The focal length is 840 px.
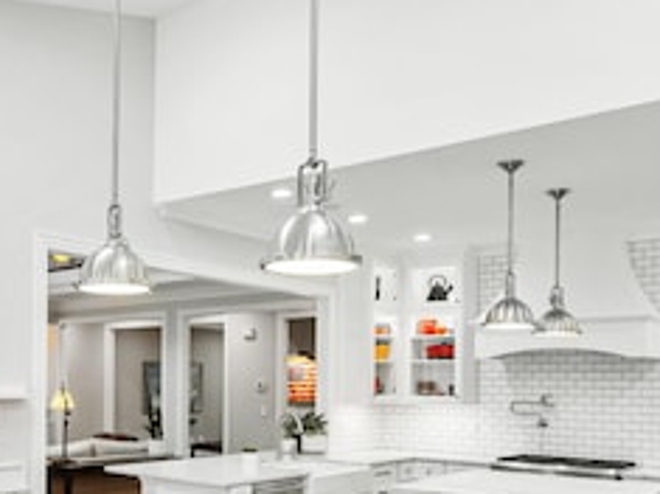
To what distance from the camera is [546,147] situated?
4.11 m

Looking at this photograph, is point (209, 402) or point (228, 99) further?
point (209, 402)

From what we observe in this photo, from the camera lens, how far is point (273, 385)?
932 centimetres

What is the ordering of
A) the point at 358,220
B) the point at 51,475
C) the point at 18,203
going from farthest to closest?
the point at 51,475 → the point at 358,220 → the point at 18,203

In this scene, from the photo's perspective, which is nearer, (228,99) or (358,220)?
(228,99)

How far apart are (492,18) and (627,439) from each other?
12.8ft

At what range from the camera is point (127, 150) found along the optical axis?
504 cm

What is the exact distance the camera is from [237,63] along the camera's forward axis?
15.8 ft

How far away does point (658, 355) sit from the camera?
6307 mm

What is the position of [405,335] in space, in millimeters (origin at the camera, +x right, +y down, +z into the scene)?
(615, 800, 7510)

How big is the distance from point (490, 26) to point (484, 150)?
0.52 metres

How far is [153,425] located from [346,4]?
6.65 meters

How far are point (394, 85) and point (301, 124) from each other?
1.82 feet

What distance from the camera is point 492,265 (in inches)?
290

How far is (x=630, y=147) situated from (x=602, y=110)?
24.5 inches

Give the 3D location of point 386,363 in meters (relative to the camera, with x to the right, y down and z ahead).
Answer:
(0.45, 1.04, 7.47)

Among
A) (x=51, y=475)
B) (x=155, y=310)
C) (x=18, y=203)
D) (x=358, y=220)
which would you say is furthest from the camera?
(x=155, y=310)

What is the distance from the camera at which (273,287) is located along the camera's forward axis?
6507mm

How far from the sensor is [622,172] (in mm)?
4676

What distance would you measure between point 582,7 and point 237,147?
6.04 ft

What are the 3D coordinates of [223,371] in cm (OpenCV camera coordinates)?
(-123, 142, 932)

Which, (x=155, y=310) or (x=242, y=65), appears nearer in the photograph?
(x=242, y=65)

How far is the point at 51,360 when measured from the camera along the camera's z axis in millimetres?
9944
